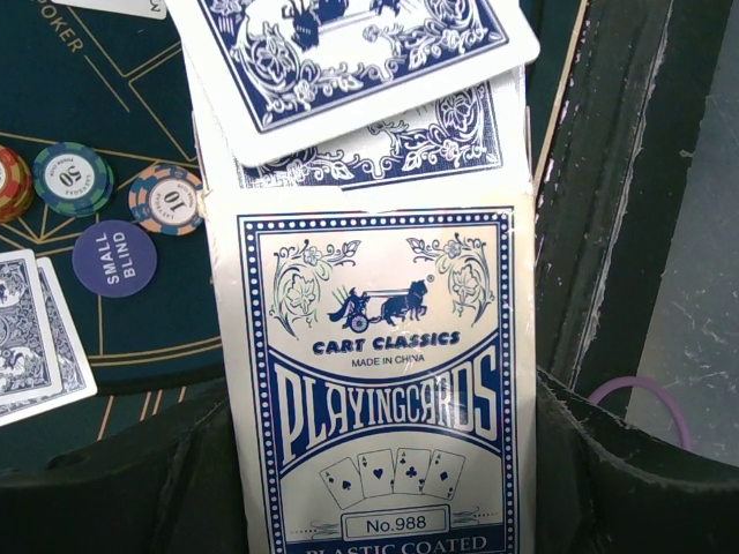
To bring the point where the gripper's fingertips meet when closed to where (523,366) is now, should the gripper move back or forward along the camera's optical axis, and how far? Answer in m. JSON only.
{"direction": "back", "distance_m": 0.046}

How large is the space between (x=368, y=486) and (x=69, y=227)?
0.995 feet

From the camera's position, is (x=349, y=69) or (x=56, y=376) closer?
(x=349, y=69)

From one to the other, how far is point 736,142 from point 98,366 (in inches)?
19.04

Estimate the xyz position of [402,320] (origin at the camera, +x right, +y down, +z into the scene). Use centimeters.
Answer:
(0.7, 0.9, 9.9)

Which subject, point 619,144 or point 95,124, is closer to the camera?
point 95,124

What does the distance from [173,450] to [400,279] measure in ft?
0.160

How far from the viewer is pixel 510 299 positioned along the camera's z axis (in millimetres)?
100

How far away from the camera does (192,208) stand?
0.312 m

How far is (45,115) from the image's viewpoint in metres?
0.318

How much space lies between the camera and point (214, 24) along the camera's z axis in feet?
0.307

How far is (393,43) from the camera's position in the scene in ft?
0.312

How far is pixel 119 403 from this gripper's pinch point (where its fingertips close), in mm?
246

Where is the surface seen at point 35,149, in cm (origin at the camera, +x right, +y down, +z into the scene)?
(-19.8, -7.6, 31.7)

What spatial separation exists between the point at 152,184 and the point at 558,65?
11.36 inches

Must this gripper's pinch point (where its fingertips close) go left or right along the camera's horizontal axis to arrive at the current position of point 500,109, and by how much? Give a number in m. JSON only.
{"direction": "right", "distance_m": 0.018}

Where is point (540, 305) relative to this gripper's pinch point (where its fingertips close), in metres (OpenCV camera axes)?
(0.117, -0.005, 0.203)

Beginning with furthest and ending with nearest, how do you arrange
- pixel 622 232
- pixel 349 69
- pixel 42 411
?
1. pixel 622 232
2. pixel 42 411
3. pixel 349 69

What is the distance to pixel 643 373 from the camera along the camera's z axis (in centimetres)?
35.3

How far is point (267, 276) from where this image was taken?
97mm

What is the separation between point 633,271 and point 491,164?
0.308 metres

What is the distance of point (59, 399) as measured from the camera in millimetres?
318

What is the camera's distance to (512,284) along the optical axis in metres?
0.100

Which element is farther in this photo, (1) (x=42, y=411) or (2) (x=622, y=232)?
(2) (x=622, y=232)

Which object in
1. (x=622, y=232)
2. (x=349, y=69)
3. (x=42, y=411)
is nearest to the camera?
(x=349, y=69)

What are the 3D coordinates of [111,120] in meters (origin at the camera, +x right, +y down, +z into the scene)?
(-0.157, -0.096, 0.321)

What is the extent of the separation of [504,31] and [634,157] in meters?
0.312
